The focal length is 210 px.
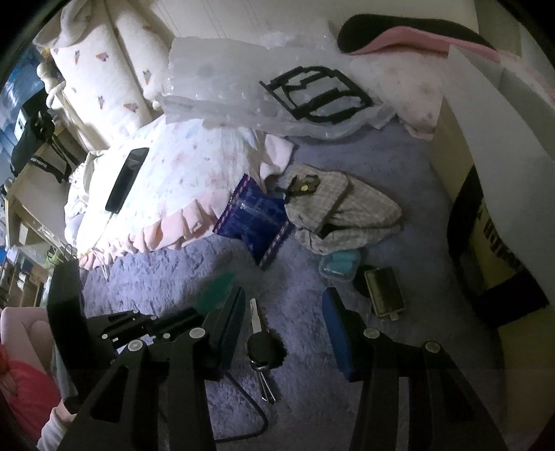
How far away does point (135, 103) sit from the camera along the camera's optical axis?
39.9 centimetres

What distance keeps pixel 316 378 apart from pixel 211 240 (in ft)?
0.664

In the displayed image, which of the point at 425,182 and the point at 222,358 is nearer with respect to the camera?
the point at 222,358

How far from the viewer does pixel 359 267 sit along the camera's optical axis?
18.7 cm

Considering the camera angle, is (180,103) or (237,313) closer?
(237,313)

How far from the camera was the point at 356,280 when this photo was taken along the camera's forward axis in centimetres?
18.1

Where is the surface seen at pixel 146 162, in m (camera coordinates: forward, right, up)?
(0.362, -0.288, 0.161)

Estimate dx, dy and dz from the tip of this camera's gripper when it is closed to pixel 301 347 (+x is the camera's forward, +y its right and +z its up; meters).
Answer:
(0.038, 0.014, -0.056)

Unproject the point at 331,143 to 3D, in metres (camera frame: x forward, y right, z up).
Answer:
(0.286, 0.070, 0.139)

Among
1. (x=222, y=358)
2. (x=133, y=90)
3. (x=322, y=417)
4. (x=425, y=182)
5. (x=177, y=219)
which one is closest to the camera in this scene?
(x=222, y=358)

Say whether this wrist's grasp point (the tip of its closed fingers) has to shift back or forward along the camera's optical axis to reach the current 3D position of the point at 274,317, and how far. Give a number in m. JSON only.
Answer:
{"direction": "forward", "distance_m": 0.060}

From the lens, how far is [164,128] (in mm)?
343

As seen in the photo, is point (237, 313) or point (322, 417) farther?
point (322, 417)

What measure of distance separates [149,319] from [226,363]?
169mm

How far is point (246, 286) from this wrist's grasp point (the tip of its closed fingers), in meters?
0.097

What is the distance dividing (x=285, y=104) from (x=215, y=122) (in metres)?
0.109

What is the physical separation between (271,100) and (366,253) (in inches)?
10.44

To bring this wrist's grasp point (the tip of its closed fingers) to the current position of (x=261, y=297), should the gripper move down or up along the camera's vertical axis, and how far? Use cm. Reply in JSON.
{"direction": "down", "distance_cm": 2.1}

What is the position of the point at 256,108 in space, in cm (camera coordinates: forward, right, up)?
(28.0, -4.1, 19.7)

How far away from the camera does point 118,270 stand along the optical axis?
316 millimetres

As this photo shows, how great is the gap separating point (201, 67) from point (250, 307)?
34.9cm

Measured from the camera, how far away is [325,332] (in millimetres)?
167

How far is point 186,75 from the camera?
0.232 metres

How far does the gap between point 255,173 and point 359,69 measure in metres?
0.271

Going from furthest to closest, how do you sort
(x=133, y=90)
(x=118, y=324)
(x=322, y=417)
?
(x=133, y=90)
(x=118, y=324)
(x=322, y=417)

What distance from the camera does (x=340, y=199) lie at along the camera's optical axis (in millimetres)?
179

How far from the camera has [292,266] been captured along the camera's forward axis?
0.210 meters
